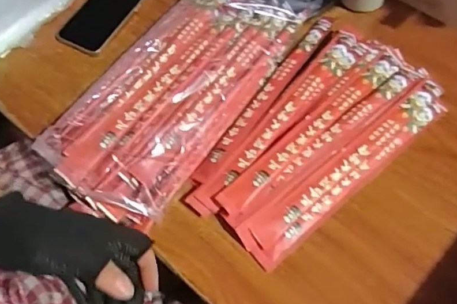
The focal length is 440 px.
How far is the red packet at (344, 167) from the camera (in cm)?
50.4
